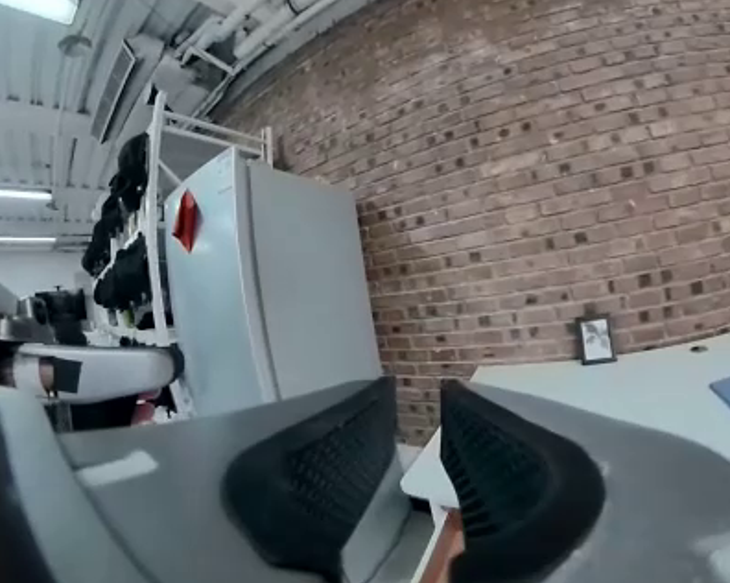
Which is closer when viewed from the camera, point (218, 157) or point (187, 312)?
point (218, 157)

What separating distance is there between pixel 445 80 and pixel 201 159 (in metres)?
1.182

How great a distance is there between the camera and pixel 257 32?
106.4 centimetres

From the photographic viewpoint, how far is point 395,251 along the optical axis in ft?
3.509

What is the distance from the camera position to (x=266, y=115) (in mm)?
1434

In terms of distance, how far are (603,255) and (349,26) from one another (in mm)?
1542

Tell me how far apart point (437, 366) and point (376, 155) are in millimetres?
873

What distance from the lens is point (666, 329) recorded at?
1.848 ft

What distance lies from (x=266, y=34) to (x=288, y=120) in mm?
482

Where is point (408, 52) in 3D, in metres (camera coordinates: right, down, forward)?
(0.144, -0.987, 0.893)

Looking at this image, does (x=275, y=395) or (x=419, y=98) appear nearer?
(x=275, y=395)

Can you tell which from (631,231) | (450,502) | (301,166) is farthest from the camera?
(301,166)

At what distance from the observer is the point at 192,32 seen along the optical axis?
121.8 centimetres

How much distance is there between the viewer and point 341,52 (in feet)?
3.542

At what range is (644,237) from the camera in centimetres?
56.7

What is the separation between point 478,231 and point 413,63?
0.752m

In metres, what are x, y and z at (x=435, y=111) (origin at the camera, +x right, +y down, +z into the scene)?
(0.248, -0.669, 0.878)

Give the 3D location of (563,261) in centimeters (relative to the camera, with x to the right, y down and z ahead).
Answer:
(61.4, -7.8, 72.8)

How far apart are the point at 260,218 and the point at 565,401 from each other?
2.948ft

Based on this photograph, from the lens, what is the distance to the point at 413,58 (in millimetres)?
884

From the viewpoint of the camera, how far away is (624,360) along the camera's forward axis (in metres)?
0.613

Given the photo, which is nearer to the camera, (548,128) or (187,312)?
(548,128)

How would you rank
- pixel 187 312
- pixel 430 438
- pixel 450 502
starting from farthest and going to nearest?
pixel 430 438 > pixel 187 312 > pixel 450 502
